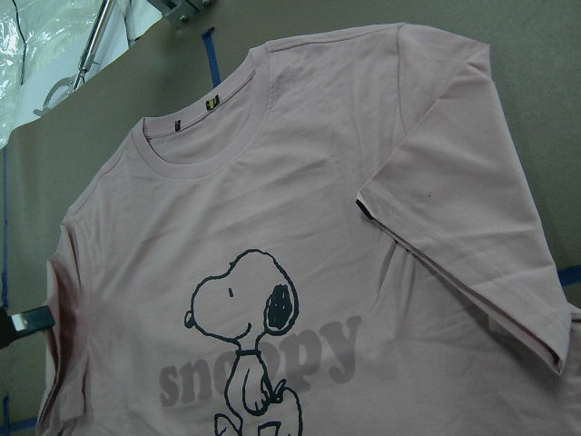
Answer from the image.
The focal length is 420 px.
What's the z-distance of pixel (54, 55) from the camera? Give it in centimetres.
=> 80.8
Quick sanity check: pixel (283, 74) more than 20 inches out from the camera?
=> no
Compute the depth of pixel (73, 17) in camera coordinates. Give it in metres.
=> 0.804
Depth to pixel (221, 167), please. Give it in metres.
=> 0.408
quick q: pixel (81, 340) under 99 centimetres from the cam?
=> yes
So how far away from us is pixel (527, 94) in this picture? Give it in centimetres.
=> 28.6
